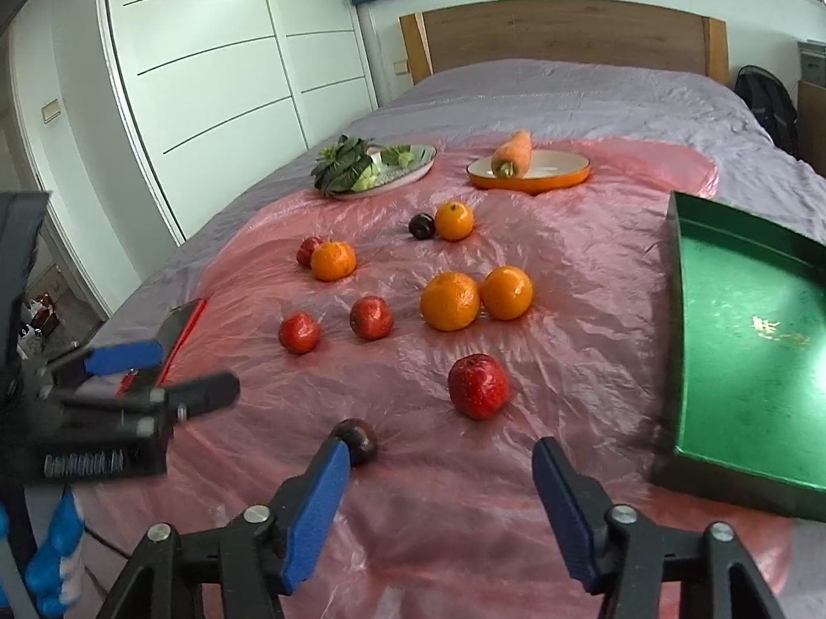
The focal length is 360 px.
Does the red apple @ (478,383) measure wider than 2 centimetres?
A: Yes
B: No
A
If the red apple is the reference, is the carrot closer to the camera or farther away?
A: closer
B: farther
B
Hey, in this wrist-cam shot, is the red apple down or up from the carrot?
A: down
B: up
A
